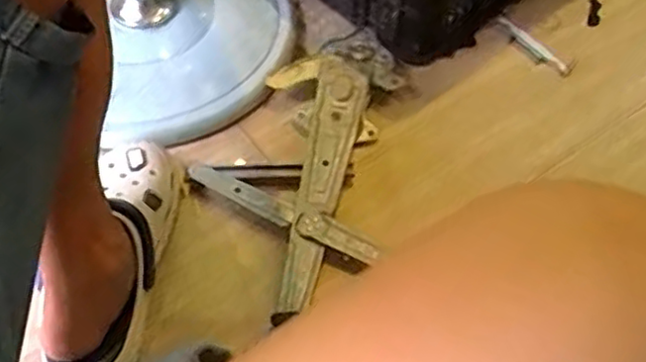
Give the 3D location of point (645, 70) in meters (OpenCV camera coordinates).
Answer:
(0.417, -0.143, 0.887)

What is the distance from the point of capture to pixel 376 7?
2.903 feet

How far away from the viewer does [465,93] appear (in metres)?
0.883

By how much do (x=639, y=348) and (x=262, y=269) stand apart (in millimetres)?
571

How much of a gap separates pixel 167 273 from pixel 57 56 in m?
0.329

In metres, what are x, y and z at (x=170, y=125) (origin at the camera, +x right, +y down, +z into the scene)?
(-0.178, -0.066, 0.802)

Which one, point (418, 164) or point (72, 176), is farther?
point (418, 164)

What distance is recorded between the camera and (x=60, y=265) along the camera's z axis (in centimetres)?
58.5

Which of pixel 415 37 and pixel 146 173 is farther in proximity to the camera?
pixel 415 37

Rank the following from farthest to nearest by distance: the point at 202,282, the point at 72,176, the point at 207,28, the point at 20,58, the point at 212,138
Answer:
the point at 207,28
the point at 212,138
the point at 202,282
the point at 72,176
the point at 20,58

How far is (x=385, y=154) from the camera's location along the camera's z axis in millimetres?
829

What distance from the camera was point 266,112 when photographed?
849 millimetres

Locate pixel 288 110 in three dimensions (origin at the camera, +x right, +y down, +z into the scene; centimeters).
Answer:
(-4.2, -8.7, 84.4)

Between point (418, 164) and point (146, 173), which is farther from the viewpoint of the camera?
point (418, 164)

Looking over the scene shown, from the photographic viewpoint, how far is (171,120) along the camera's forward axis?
2.646ft

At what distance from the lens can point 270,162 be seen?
2.635 feet

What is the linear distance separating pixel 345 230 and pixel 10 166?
380mm

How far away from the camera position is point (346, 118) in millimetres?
815

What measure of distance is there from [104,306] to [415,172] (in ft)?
1.258

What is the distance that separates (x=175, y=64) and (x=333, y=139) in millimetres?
237

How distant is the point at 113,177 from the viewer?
0.742 meters

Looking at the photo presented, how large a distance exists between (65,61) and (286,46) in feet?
1.558

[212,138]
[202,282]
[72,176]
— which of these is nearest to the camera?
[72,176]
